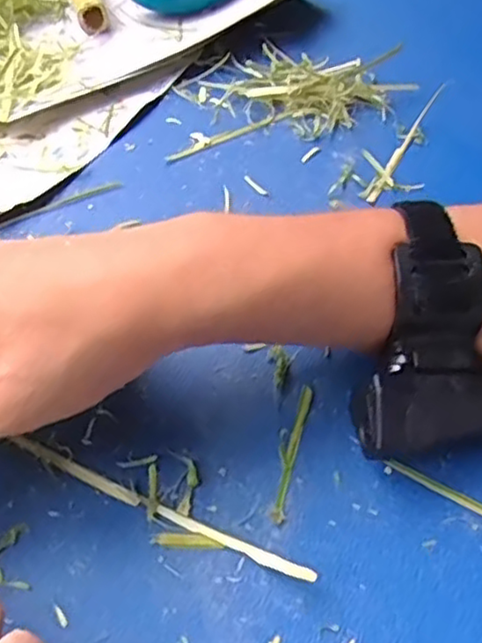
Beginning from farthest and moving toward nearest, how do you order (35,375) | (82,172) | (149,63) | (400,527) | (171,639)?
1. (149,63)
2. (82,172)
3. (400,527)
4. (171,639)
5. (35,375)

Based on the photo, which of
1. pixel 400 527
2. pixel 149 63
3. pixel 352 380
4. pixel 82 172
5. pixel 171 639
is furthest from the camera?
pixel 149 63

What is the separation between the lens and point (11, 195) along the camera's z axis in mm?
383

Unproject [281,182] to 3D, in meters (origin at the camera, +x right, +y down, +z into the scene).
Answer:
(0.025, -0.084, 0.405)

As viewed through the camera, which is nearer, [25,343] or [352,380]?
[25,343]

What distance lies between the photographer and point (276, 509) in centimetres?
28.5

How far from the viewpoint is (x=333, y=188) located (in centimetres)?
39.6

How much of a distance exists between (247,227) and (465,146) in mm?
226

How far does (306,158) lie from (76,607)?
0.279 metres

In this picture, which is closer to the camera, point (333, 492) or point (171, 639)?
point (171, 639)

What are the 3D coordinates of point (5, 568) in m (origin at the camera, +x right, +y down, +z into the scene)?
(-0.091, 0.094, 0.271)

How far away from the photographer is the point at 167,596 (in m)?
0.265

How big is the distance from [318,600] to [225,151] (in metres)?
0.265

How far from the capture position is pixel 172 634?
0.258m

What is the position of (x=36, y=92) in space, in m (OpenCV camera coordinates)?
(-0.134, -0.150, 0.433)

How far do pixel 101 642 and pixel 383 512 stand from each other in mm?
119

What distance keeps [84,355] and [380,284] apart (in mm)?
116

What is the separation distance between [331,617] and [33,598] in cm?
11.1

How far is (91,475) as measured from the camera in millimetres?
292

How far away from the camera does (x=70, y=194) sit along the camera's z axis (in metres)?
0.396

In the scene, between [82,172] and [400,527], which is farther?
[82,172]

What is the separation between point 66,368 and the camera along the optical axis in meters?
0.234

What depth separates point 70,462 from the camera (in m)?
0.296
